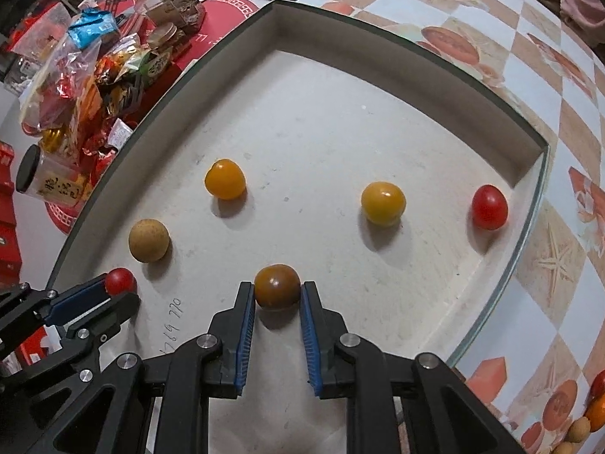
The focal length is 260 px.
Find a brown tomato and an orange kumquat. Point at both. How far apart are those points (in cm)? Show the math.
Brown tomato: at (276, 286), depth ~ 11.5 cm
Orange kumquat: at (225, 179), depth ~ 13.5 cm
Offset in the image plane ~ 5.7 cm
Depth offset = 13.5 - 11.5 = 2.0 cm
Total distance = sqrt(offset in the image plane**2 + depth offset**2) = sqrt(5.7**2 + 2.0**2) = 6.0 cm
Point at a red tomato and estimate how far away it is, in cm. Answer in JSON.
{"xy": [489, 206], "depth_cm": 10.0}
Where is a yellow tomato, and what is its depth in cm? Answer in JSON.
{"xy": [383, 196], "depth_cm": 11.1}
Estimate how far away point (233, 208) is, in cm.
14.9
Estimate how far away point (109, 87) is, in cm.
40.6
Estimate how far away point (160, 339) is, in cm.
14.3
